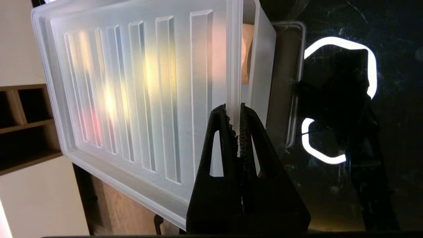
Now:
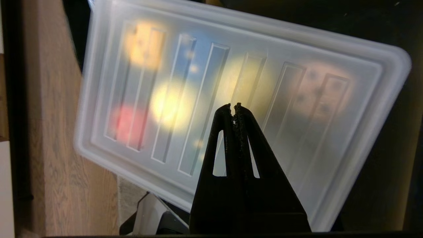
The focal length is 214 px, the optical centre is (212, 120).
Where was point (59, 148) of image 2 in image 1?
hidden
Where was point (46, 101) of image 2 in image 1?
hidden
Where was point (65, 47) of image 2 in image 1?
hidden
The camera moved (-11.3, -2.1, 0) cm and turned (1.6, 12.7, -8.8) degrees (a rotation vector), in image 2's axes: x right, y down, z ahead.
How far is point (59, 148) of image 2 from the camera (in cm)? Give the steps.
In image 1: hidden, so can't triangulate
Estimated depth ≈ 95.7 cm
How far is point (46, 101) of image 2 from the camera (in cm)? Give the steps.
In image 1: hidden, so can't triangulate
Estimated depth ≈ 95.5 cm
